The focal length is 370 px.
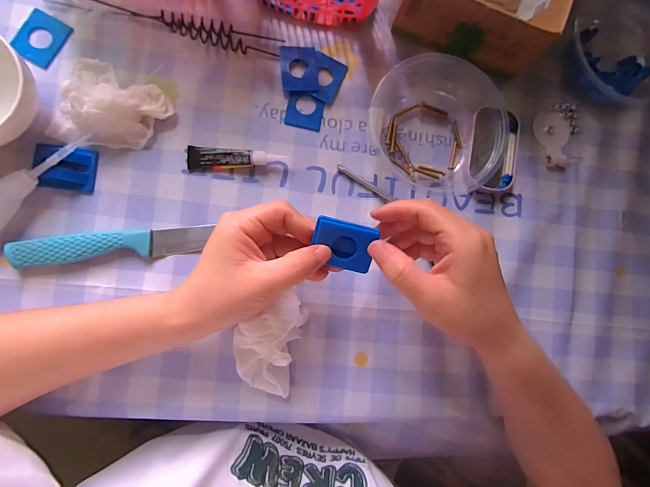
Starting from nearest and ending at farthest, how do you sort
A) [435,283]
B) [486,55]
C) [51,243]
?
[435,283] < [51,243] < [486,55]

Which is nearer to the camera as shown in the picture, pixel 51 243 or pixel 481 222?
pixel 51 243

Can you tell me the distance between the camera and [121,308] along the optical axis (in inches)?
9.67

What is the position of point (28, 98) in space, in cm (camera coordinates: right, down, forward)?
(-21.6, -10.6, 28.1)

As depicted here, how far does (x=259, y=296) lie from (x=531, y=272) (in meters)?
0.26

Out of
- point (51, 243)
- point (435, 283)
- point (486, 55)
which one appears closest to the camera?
point (435, 283)

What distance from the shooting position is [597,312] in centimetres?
33.3

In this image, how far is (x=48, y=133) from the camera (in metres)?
0.30

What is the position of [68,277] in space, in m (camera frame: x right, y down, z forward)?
(-0.202, 0.027, 0.302)

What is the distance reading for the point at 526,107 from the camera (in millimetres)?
345

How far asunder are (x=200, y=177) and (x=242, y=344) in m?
0.14

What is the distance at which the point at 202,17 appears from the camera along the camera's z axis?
1.051 ft

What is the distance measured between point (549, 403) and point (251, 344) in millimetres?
220

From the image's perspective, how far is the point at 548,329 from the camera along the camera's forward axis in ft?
1.08

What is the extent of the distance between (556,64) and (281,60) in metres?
0.27

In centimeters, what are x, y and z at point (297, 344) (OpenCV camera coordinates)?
(-2.3, 8.6, 31.1)

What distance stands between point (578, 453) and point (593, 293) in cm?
14.4

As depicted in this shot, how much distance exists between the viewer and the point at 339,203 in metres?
0.32

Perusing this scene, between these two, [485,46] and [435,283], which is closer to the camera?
[435,283]

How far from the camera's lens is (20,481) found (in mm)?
230

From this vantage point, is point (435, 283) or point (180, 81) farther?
point (180, 81)

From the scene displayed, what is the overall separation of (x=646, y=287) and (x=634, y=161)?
0.414ft

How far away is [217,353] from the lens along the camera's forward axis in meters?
0.31
